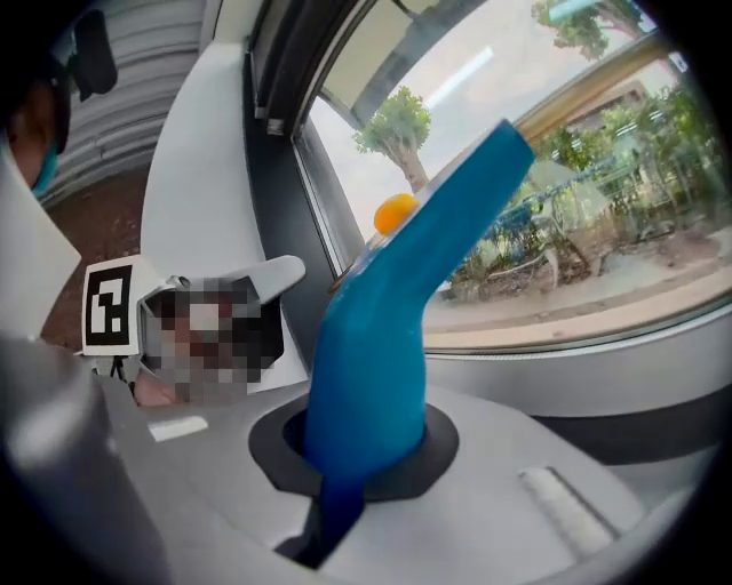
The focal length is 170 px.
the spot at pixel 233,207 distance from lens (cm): 28.6
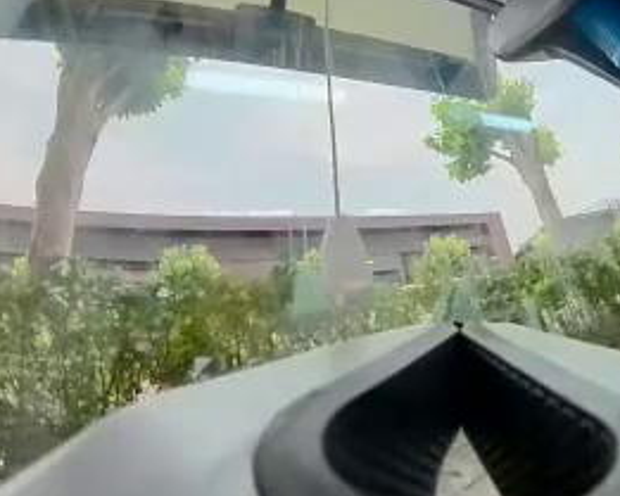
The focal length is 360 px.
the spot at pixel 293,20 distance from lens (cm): 24.1
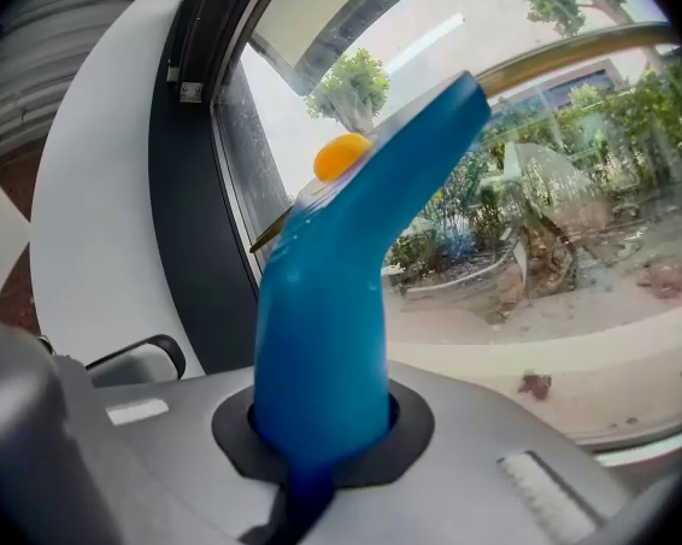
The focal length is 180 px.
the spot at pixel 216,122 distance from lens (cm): 23.8
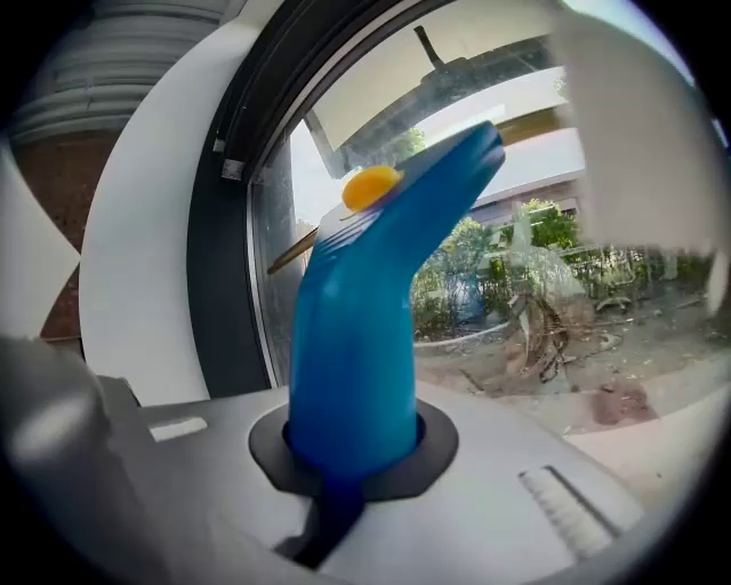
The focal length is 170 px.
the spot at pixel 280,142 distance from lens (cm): 22.6
